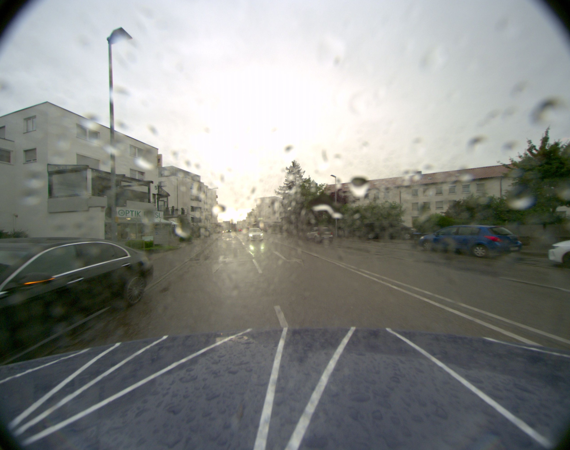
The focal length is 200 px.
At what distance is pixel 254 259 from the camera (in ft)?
35.0

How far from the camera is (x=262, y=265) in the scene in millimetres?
8832

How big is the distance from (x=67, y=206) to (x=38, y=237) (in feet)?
16.3

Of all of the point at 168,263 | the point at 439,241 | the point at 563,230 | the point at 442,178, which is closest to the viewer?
the point at 168,263

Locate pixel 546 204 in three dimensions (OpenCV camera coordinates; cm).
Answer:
(2297, -204, 1764)

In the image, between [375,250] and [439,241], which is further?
[375,250]

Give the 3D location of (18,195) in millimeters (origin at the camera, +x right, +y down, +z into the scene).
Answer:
(-25309, -3054, 18949)

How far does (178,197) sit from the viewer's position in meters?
47.6

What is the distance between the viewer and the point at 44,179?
702 inches

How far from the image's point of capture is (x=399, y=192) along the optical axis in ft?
130

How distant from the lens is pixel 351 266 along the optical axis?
26.1ft

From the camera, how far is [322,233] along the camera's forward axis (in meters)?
18.1

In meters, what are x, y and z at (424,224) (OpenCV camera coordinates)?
(14.91, -0.32, 21.63)

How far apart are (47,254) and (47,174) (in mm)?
23582

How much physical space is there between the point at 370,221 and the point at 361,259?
16503 mm

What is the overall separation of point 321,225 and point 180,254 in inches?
853

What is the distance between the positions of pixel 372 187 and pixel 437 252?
1310 inches

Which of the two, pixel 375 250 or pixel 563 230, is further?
pixel 563 230

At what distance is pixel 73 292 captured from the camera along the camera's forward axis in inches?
117

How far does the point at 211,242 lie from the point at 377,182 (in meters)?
37.5

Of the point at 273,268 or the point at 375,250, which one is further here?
the point at 375,250

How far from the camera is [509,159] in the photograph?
20.6m

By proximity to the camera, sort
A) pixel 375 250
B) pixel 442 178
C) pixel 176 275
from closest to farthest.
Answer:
pixel 176 275 → pixel 375 250 → pixel 442 178
